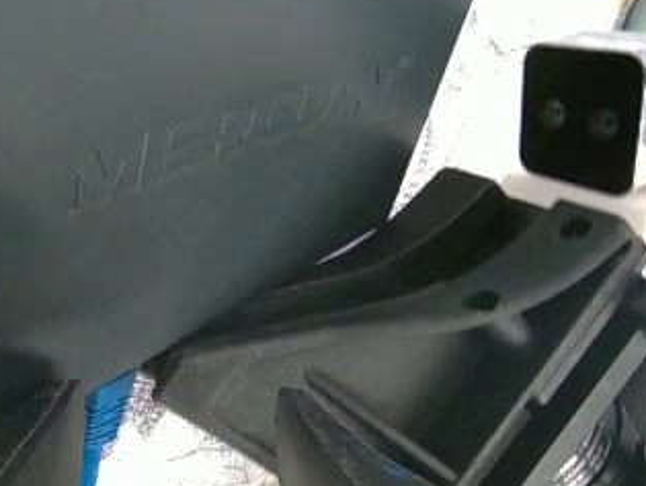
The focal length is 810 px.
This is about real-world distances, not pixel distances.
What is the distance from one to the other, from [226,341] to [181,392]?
1.6 cm

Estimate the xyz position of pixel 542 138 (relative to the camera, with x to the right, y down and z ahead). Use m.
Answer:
(0.066, -0.031, 0.264)

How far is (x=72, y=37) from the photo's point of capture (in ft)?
0.347

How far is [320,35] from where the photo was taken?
0.164 metres

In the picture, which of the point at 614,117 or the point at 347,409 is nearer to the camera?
the point at 347,409

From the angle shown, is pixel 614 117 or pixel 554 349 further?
pixel 614 117

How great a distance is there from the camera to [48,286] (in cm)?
12.6

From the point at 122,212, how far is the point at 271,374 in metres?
0.063

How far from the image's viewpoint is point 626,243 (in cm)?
21.2

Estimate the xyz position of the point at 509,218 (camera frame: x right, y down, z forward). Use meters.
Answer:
(0.052, -0.007, 0.243)

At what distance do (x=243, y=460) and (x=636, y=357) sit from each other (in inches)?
6.54

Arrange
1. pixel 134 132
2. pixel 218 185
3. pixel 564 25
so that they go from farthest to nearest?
1. pixel 564 25
2. pixel 218 185
3. pixel 134 132

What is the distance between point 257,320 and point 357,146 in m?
0.051

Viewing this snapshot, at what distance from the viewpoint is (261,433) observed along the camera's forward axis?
0.184 meters

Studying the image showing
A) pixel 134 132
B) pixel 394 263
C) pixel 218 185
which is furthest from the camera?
pixel 394 263

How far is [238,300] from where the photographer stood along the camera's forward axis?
193 millimetres

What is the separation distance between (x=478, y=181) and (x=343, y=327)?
0.078 meters

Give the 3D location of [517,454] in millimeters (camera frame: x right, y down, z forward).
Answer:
(49, 54, 210)

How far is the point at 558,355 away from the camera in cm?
20.7

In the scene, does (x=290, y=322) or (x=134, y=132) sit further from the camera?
(x=290, y=322)

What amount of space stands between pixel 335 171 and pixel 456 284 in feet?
0.134

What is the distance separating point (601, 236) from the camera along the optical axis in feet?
0.686

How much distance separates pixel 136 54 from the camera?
0.388 feet
